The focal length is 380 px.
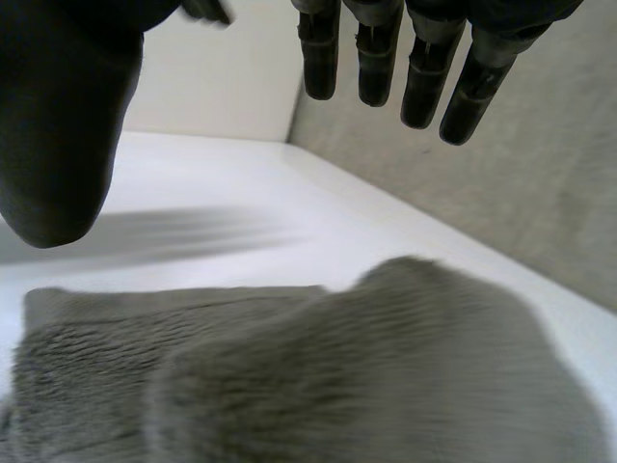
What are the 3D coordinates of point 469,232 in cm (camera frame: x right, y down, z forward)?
(27.4, 0.8, 63.0)

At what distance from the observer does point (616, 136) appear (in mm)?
481

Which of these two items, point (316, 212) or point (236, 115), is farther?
point (236, 115)

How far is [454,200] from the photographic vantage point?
0.65 m

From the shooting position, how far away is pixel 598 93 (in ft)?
1.61

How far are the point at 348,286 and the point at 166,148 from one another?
0.41 metres

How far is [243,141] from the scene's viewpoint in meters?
0.81

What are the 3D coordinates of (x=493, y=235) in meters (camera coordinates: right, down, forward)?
(0.300, 0.012, 0.603)

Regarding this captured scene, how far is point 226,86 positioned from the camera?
746mm

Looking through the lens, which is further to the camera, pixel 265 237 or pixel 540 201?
pixel 540 201

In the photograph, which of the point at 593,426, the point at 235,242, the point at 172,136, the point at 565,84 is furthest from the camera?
the point at 172,136

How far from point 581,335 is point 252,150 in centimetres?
58.5

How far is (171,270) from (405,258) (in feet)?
0.90

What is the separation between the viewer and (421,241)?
1.766 ft

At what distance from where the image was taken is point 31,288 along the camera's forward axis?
25.7 centimetres

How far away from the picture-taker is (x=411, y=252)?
1.590ft

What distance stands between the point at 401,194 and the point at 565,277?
296 mm

